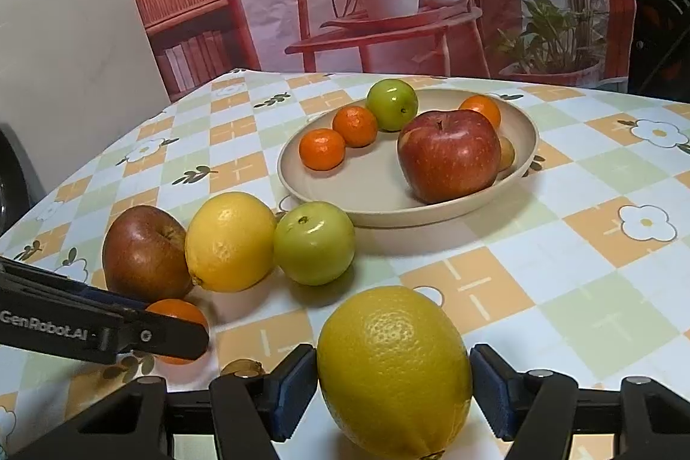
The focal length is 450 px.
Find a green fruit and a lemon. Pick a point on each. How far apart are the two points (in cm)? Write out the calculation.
Green fruit: pixel (315, 242), depth ≈ 23.5 cm
Lemon: pixel (230, 241), depth ≈ 23.4 cm
Offset in the image plane ≈ 4.8 cm
Depth offset = 23.5 − 23.4 = 0.1 cm
Distance = √(offset in the image plane² + depth offset²) = √(4.8² + 0.1²) = 4.8 cm
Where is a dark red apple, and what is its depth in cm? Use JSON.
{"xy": [146, 253], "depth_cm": 23.3}
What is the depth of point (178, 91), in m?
0.849
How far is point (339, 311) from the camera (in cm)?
13.7
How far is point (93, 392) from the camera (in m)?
0.214
